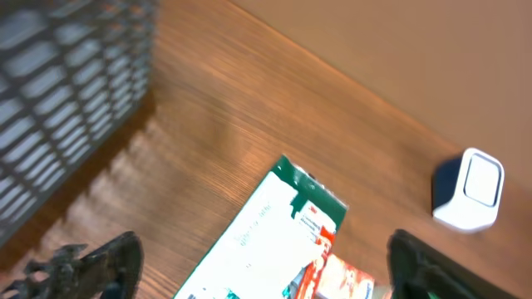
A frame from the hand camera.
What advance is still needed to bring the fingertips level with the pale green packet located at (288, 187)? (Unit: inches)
10.8 inches
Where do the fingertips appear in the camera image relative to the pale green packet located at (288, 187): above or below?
below
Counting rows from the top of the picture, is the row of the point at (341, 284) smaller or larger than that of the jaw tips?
larger
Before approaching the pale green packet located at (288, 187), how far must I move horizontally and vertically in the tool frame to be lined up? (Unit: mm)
right 33 millimeters, then down 159 millimeters
